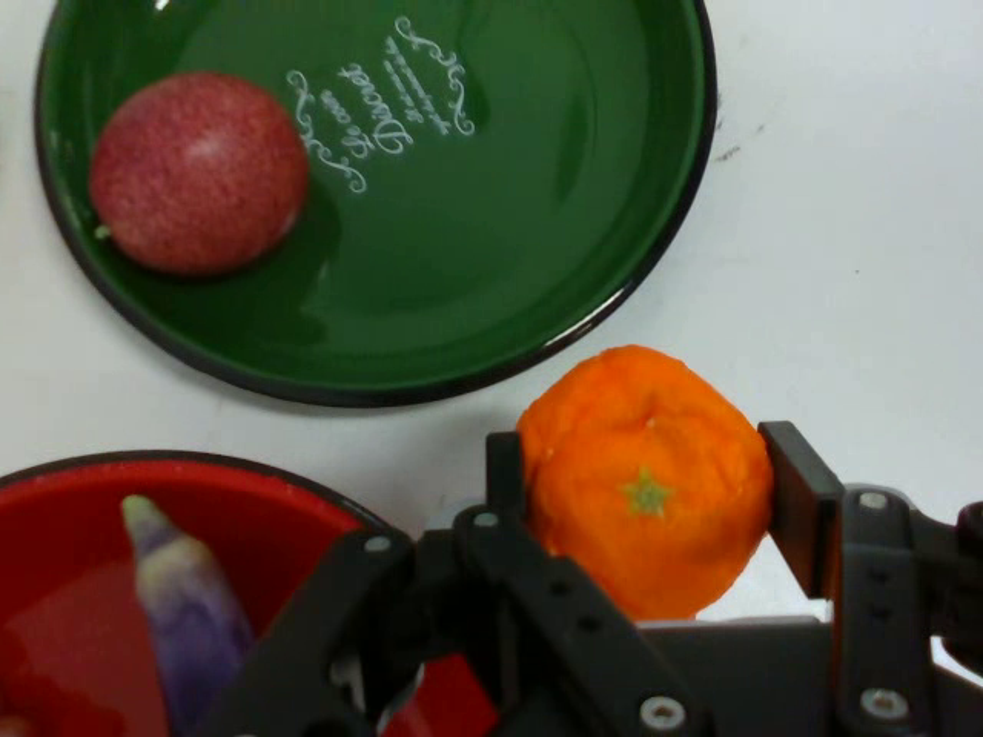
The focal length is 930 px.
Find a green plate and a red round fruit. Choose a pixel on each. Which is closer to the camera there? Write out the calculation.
Green plate: pixel (538, 231), depth ≈ 31.6 cm
Red round fruit: pixel (197, 171), depth ≈ 26.9 cm
Comparison: 26.9 < 31.6
Closer to the camera: red round fruit
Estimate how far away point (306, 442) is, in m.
0.305
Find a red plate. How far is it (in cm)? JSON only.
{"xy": [91, 505], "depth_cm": 26.9}
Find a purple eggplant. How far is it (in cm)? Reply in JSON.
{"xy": [188, 614], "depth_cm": 25.3}
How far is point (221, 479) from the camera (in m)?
0.263
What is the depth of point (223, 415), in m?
0.308
